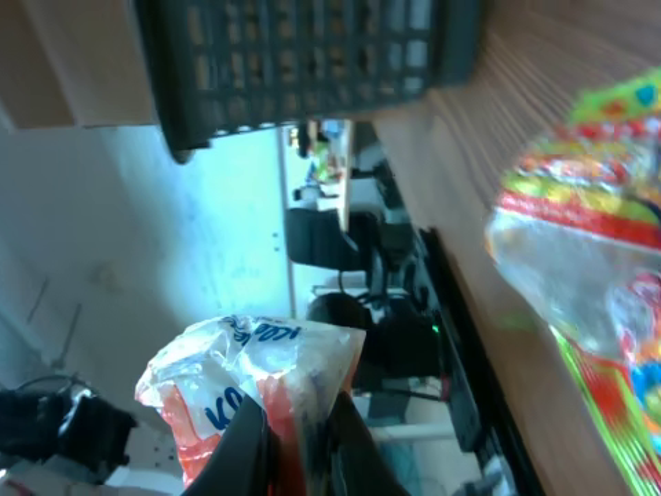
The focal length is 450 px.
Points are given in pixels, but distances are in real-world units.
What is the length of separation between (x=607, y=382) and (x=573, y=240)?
7.1 cm

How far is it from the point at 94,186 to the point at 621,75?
3.031 m

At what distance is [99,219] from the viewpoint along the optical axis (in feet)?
9.502

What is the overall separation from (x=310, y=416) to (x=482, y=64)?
0.385m

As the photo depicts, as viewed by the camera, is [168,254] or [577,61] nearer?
[577,61]

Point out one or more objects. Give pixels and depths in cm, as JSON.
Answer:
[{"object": "bag", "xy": [636, 236], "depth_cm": 15.8}]

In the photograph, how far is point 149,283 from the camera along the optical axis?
3294 mm

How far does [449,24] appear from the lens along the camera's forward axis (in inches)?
14.95

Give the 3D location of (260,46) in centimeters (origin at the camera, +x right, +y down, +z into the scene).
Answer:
(-5.7, -16.3, 35.7)

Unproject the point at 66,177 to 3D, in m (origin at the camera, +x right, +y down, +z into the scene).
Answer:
(-1.647, -0.443, 2.672)

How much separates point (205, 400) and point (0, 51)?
0.936m

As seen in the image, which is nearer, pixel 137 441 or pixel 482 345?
pixel 482 345

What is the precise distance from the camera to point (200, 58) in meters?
0.348

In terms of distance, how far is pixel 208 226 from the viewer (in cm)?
309.5

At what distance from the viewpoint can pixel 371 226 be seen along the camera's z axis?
2.096m

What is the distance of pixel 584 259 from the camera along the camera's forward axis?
0.174m

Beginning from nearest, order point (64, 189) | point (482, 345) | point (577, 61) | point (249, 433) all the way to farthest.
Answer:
1. point (249, 433)
2. point (577, 61)
3. point (482, 345)
4. point (64, 189)

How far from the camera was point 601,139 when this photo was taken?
178 millimetres
